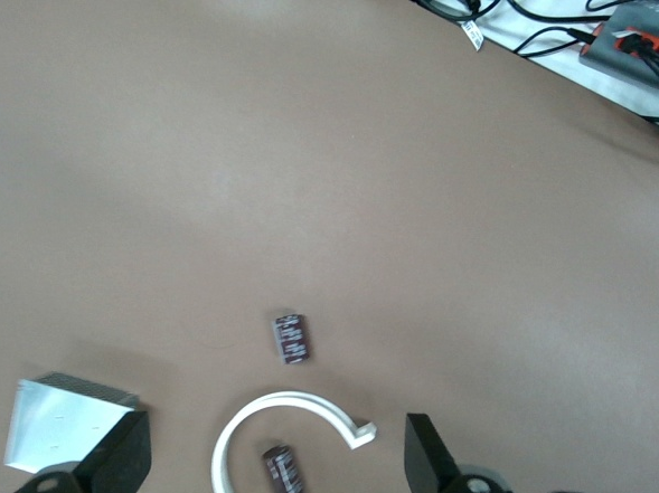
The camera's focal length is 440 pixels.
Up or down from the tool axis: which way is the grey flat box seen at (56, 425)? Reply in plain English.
For pointing at the grey flat box seen at (56, 425), the required vertical shift in the gripper's frame is down.
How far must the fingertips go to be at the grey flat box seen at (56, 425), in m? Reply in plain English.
The grey flat box seen at (56, 425) is 0.402 m away.
